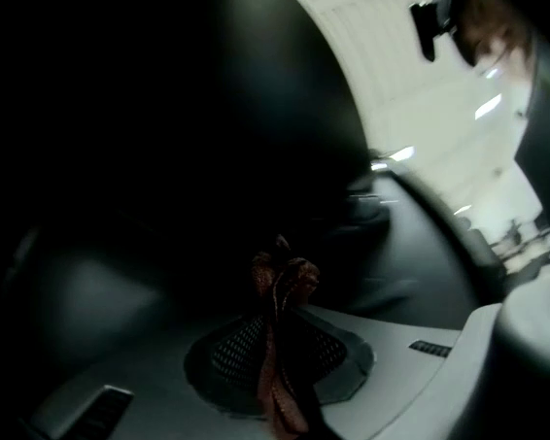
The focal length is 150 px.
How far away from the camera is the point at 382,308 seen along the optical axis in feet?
0.336

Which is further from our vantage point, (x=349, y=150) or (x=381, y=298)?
(x=349, y=150)

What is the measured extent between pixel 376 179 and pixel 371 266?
13.6 cm

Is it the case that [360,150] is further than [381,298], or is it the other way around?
[360,150]

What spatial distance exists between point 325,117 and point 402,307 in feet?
0.635

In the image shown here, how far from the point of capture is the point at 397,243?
0.127 metres

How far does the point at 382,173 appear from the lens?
0.644ft

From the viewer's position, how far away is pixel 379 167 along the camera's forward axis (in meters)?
0.201

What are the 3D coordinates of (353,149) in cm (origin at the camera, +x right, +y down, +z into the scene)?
(9.0, -8.4, 15.1)

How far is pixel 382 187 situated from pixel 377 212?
5.4 cm

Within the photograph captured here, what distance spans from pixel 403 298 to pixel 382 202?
0.114 metres

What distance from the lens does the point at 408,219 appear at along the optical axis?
0.437 feet

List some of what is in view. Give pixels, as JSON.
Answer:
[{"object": "reddish cloth", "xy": [279, 282]}]

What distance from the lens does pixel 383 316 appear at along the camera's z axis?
0.322ft

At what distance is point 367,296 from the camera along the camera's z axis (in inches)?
4.52

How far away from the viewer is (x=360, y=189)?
0.178 m

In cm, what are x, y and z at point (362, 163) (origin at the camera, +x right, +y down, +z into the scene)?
(11.1, -7.3, 16.5)
